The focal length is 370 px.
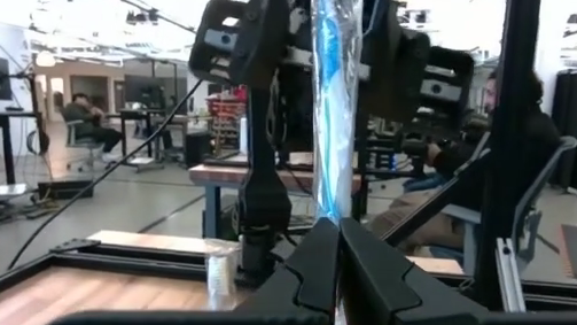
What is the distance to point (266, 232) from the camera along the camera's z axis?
0.600 m

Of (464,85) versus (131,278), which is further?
(131,278)

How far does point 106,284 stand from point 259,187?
300 mm

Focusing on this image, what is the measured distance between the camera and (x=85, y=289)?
591mm

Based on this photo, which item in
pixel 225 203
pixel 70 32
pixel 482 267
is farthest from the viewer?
pixel 70 32

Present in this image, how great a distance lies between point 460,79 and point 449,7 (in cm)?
531.1

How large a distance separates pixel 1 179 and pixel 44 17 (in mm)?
2136

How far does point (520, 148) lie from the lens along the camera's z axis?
0.496 metres

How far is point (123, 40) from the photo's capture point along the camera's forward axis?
5.104 m

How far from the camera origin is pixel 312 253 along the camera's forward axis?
0.080 meters

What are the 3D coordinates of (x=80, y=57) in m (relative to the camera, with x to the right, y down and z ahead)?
(-2.706, -1.359, 4.999)

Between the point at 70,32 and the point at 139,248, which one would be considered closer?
the point at 139,248

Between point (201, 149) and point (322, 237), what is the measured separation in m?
5.014

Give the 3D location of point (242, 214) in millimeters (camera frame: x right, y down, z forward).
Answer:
(-71, 81, 579)

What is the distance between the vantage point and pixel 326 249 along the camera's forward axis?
82 mm

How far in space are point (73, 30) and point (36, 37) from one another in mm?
433

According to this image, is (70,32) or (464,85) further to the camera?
(70,32)

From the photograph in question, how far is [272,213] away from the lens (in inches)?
23.03

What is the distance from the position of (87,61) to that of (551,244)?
569.1 centimetres

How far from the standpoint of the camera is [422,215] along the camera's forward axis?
53.7 cm

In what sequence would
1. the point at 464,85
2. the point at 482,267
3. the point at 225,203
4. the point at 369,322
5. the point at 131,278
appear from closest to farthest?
the point at 369,322
the point at 464,85
the point at 482,267
the point at 131,278
the point at 225,203

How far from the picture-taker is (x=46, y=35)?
4815 mm

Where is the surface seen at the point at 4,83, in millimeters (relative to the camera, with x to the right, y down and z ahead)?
(-2778, -771, 3764)
